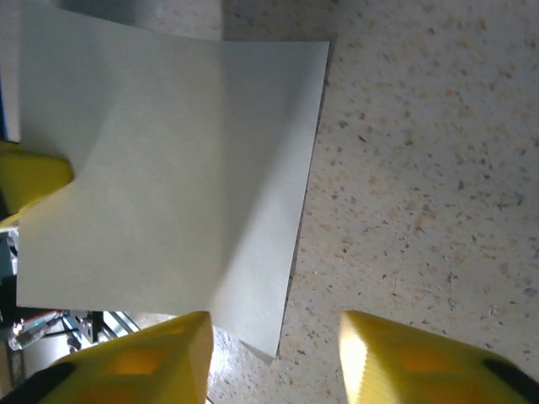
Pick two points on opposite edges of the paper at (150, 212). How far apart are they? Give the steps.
Physical span: about 19.0 cm
Edges: (137, 311), (174, 37)
Span in the image = sqrt((174 - 137)^2 + (311 - 37)^2) = 276 px
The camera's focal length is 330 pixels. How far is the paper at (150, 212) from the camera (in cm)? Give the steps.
Depth = focal length * physical span / span in the image = 330 * 19.0 / 276 = 22.7 cm
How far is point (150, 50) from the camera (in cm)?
20.9
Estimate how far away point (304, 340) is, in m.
0.190
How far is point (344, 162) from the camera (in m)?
0.157
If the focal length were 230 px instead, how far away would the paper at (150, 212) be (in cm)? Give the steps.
Depth = focal length * physical span / span in the image = 230 * 19.0 / 276 = 15.8 cm
